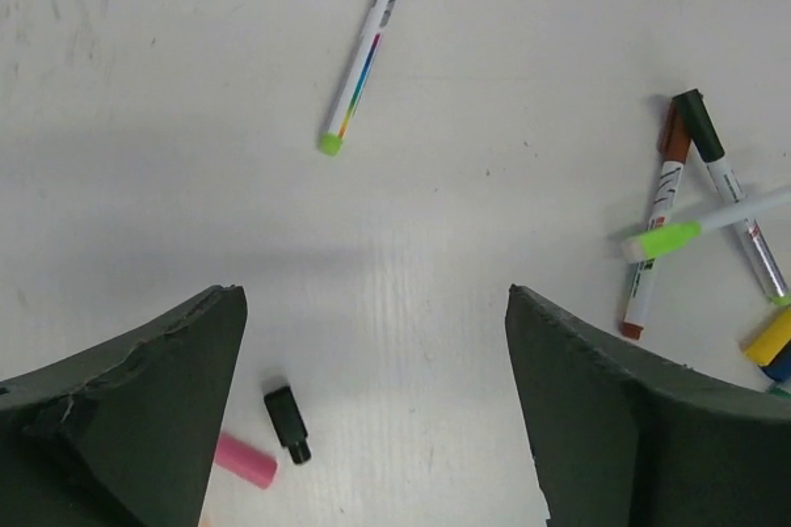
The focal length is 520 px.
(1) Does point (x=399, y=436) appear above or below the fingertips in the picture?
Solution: Below
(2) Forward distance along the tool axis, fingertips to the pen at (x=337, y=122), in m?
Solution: Approx. 0.112 m
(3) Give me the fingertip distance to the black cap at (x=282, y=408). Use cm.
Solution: Approx. 10.5 cm
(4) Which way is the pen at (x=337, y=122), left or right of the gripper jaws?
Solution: Left
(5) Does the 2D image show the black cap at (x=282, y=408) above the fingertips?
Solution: No
